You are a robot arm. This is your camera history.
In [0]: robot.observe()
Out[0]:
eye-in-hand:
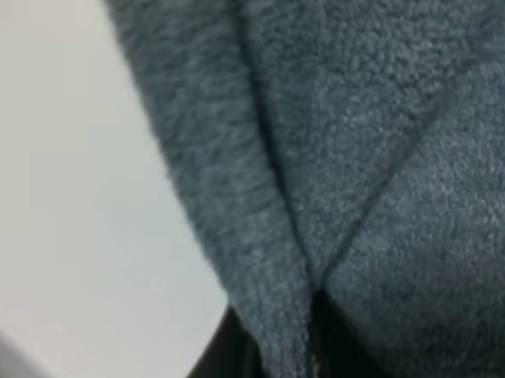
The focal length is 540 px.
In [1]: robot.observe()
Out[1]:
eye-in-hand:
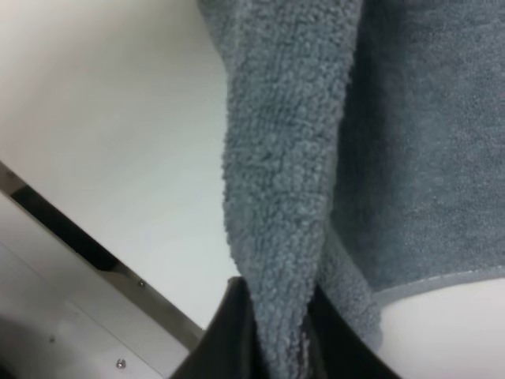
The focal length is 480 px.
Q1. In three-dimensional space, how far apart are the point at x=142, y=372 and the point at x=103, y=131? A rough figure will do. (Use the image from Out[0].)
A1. 6 centimetres

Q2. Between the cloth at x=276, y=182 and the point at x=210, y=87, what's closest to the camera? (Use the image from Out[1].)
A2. the cloth at x=276, y=182

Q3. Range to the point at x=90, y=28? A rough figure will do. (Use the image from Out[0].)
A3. 11 centimetres

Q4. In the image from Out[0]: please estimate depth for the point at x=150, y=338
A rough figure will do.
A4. 13 centimetres

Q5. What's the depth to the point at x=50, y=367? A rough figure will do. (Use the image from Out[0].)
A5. 13 centimetres

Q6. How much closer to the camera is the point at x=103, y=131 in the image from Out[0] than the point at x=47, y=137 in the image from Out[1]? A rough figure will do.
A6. 14 centimetres

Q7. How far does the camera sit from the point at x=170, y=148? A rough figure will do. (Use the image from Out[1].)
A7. 26 centimetres

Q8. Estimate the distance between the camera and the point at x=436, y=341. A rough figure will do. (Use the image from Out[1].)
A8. 27 centimetres

